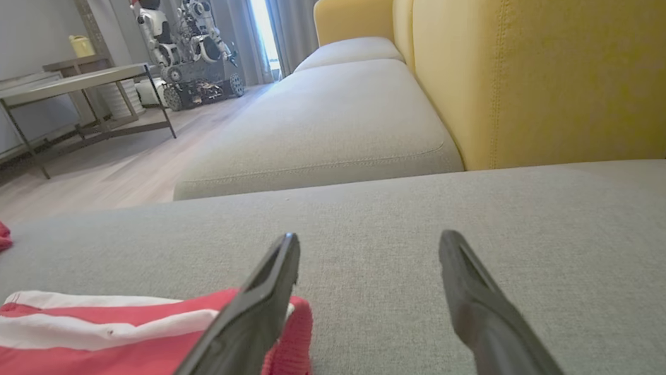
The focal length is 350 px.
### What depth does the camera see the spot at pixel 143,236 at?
15.8 inches

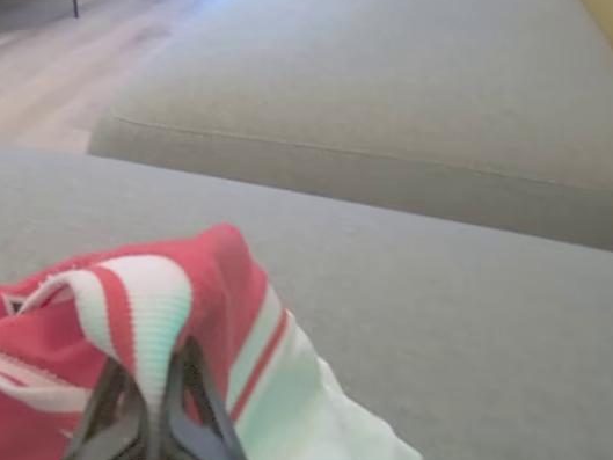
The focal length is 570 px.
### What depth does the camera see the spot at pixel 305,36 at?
28.7 inches

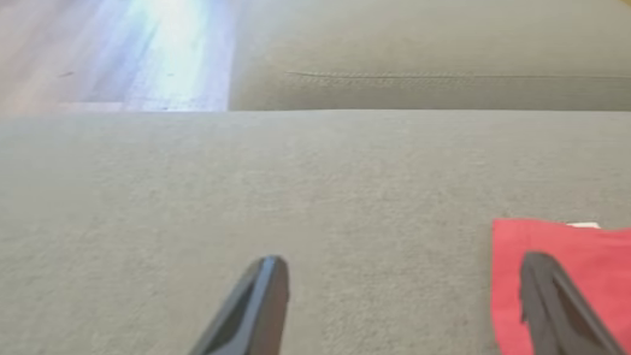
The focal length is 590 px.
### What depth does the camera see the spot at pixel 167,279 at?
11.1 inches

